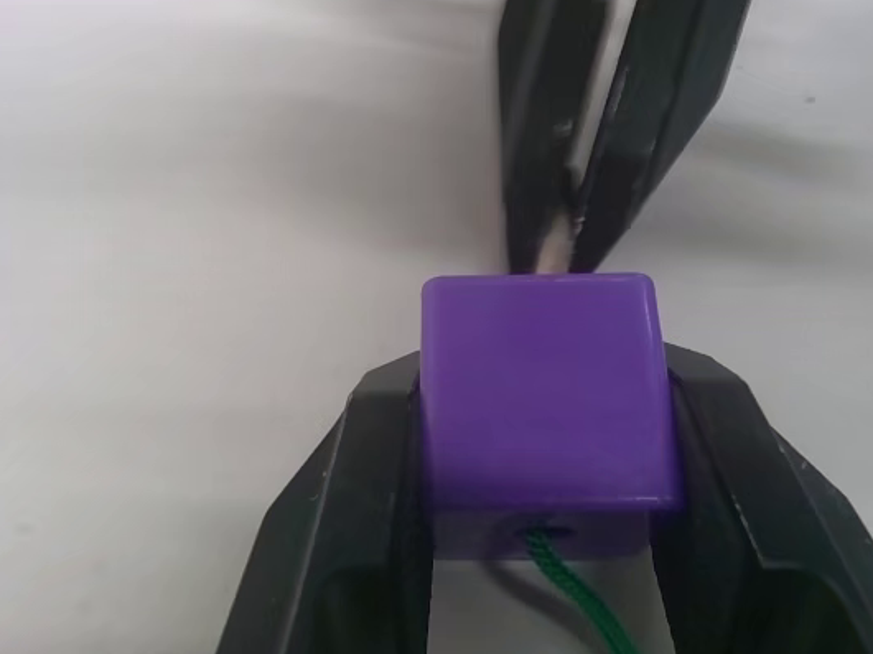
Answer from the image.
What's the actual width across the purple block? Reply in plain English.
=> That'd be about 2.9 cm.
